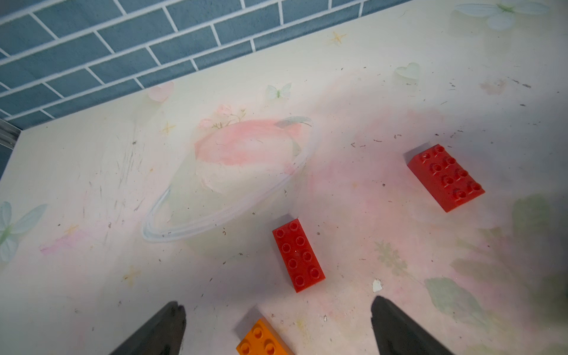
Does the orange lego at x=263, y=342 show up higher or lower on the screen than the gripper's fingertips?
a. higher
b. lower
b. lower
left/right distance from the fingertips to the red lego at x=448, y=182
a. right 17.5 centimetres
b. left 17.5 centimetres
a. right 17.5 centimetres
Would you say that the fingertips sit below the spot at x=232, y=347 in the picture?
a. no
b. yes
a. no
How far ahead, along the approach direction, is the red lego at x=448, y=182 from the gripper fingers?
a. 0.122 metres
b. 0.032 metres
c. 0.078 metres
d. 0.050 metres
a. 0.122 metres
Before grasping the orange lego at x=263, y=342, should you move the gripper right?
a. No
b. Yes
a. No
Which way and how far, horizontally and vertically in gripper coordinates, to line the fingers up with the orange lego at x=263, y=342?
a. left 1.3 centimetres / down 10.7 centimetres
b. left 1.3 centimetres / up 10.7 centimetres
a. left 1.3 centimetres / down 10.7 centimetres
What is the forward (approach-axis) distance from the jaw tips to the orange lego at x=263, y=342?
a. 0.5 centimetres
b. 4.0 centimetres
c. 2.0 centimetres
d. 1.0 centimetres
b. 4.0 centimetres
